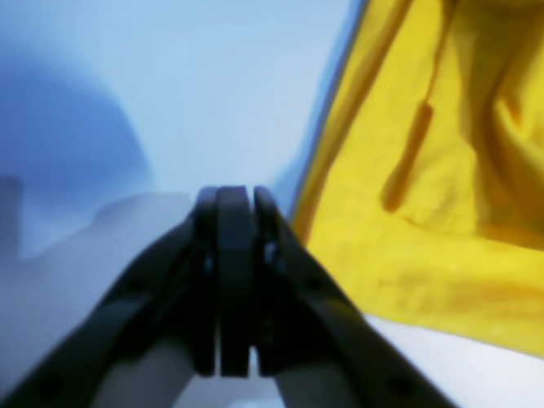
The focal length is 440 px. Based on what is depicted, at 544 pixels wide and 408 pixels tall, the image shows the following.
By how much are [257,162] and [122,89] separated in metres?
0.054

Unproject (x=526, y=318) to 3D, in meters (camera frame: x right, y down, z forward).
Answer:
(0.097, 0.044, 0.175)

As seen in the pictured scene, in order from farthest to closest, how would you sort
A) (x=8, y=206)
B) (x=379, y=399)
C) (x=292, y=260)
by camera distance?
(x=8, y=206) > (x=292, y=260) > (x=379, y=399)

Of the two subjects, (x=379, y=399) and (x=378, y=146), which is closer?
(x=379, y=399)

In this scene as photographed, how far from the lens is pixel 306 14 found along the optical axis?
160 millimetres

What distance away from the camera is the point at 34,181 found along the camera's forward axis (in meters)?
0.154

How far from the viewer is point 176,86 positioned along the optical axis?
157mm

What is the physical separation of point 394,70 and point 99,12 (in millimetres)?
104

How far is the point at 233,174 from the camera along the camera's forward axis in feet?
0.525

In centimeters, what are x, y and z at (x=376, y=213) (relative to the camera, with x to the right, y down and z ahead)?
(3.8, 0.4, 16.7)

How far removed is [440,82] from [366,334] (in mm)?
122

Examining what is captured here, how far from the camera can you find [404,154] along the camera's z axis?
16.6cm

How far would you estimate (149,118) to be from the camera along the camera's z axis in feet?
0.513

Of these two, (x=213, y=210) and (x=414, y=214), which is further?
(x=414, y=214)

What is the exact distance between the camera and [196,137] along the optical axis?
0.158 metres

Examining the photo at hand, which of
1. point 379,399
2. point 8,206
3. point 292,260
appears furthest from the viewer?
point 8,206

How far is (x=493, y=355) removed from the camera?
17.5cm

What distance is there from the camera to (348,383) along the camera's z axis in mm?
64

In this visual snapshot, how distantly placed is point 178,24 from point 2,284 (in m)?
0.114

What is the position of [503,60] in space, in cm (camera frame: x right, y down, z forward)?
(8.1, -5.0, 16.9)

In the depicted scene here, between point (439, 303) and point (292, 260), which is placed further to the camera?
point (439, 303)

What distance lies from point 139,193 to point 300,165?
5.9 centimetres

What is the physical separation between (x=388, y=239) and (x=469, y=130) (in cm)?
4.8
